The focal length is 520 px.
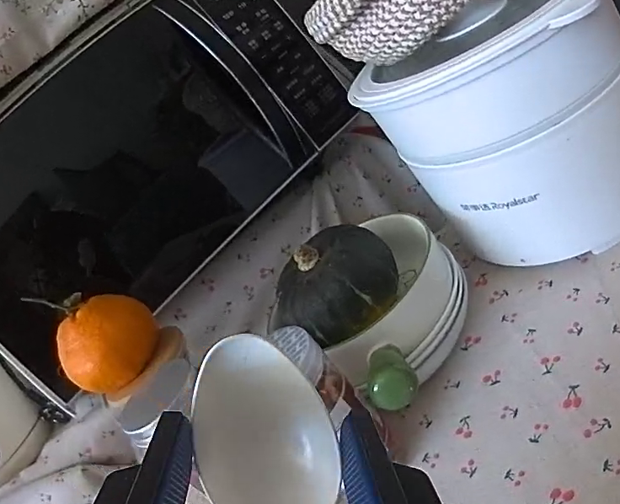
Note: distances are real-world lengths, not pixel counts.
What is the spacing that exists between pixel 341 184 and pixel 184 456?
20.96 inches

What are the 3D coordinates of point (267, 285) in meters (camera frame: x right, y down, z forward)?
(-0.047, 0.037, 0.570)

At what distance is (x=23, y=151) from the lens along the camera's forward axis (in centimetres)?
41.5

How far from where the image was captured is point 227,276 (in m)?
0.553

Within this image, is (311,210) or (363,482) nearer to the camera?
(363,482)

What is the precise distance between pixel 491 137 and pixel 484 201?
5.5cm

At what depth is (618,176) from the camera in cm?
31.3

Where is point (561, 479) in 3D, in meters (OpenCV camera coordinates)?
(0.141, 0.121, 0.242)

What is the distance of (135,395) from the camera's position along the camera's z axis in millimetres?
294

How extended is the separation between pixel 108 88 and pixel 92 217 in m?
0.124

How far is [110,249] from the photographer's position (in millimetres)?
464

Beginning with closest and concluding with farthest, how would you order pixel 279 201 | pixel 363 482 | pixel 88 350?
pixel 363 482, pixel 88 350, pixel 279 201

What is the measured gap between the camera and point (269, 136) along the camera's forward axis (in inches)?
20.86

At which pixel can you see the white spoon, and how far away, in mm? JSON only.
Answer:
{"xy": [265, 425], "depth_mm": 133}

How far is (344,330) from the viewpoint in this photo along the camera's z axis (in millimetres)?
356

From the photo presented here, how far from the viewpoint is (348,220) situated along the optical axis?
619 millimetres

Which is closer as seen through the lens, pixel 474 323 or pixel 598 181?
pixel 598 181

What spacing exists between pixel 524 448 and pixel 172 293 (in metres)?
0.353
